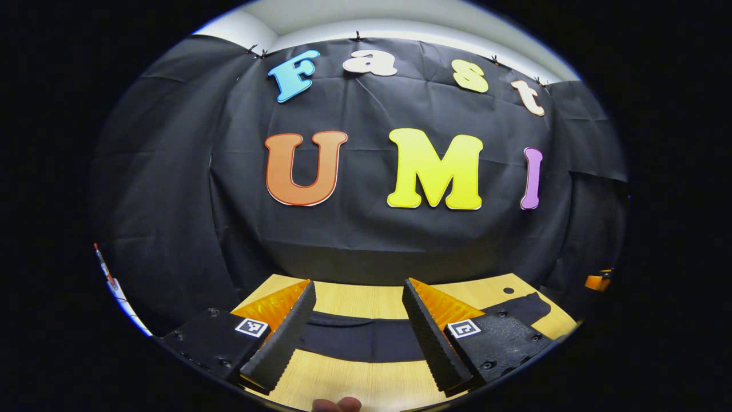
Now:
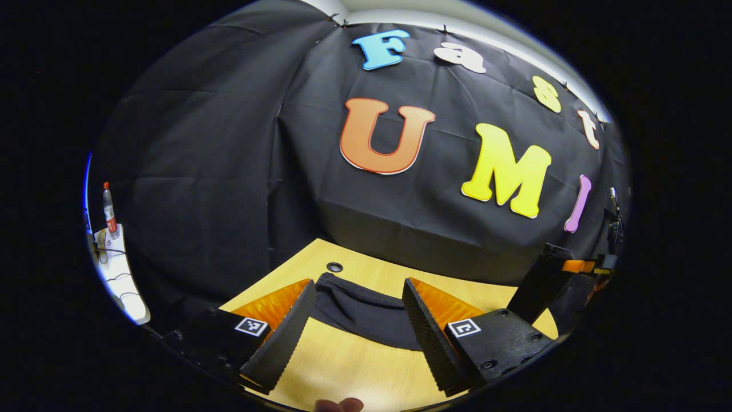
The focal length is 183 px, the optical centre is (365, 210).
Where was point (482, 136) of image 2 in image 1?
[397, 143]
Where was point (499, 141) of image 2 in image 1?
[416, 143]
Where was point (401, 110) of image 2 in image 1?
[314, 138]
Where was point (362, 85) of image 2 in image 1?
[278, 120]
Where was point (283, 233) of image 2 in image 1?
[243, 274]
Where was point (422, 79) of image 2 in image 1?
[332, 99]
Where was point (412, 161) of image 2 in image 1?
[333, 187]
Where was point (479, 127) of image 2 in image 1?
[392, 134]
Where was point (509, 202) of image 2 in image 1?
[444, 200]
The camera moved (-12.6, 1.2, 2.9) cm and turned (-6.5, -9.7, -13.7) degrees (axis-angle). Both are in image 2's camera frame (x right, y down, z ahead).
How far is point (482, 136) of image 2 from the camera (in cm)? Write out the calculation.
Same point in image 1: (397, 143)
Lens distortion: too large to triangulate
Depth by eye ≈ 45.6 cm
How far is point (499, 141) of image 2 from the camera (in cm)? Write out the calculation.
Same point in image 1: (416, 143)
Lens distortion: too large to triangulate
Depth by eye ≈ 44.0 cm
